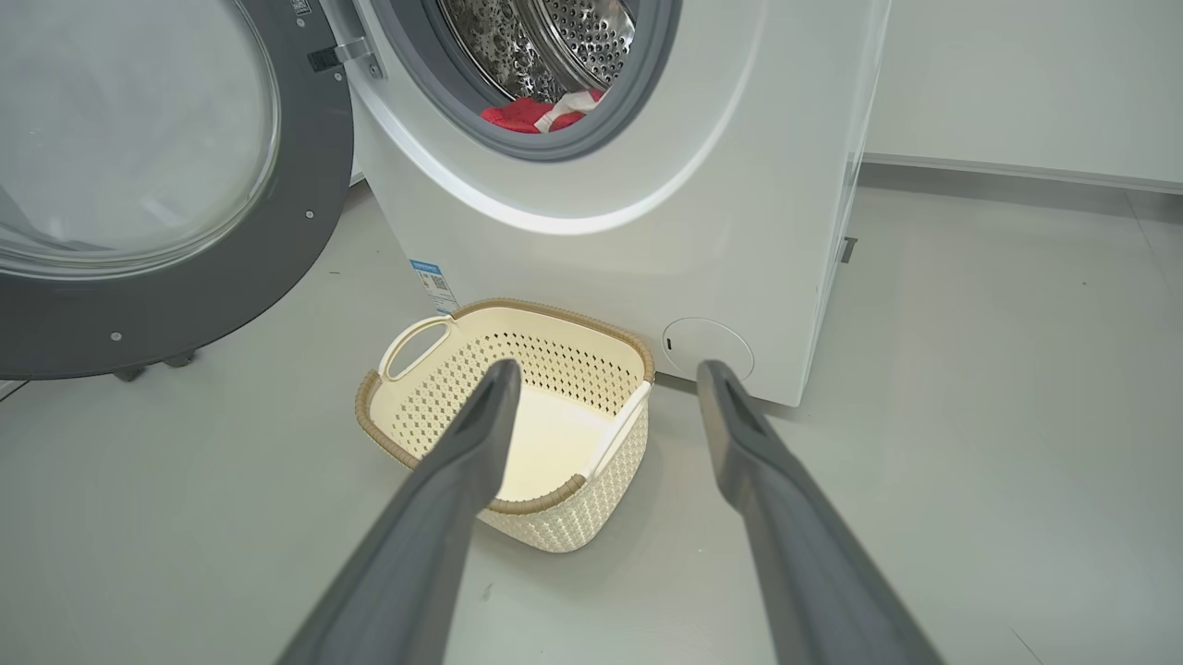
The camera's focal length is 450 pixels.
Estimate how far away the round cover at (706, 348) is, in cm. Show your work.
Actual size ≈ 10.3 cm
Opposite edges: (663, 348), (750, 348)
Size in pixels = 750 − 663 = 87 px
Depth = focal length × actual size ÷ size in pixels = 450 × 10.3 ÷ 87 = 53.3 cm
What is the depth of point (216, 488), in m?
0.612
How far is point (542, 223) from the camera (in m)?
0.519
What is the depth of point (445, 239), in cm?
60.6
